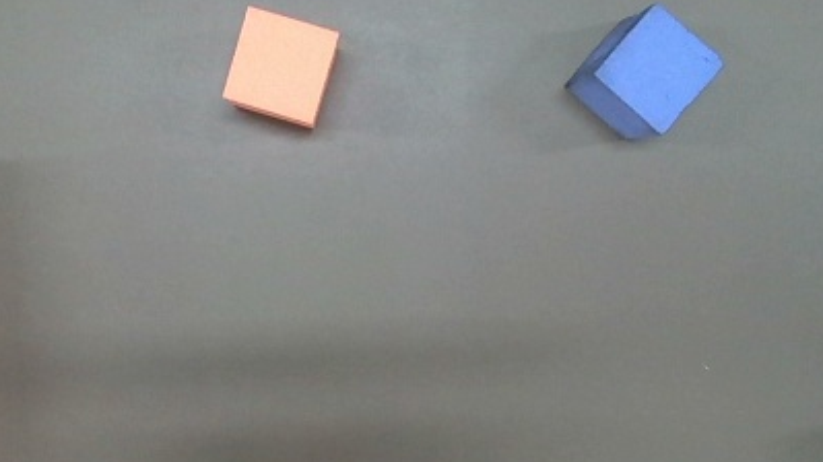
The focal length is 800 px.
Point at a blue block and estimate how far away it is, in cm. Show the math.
Position in the image: (650, 64)
Opposite edges: (605, 119), (686, 26)
Apparent span = √((686 − 605)² + (119 − 26)²) = 123 px
Real span ≈ 7.5 cm
Distance from the camera = focal length × real span ÷ apparent span = 800 × 7.5 ÷ 123 = 48.8 cm
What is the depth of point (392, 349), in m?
0.582
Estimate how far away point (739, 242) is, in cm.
56.7
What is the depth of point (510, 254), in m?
0.572
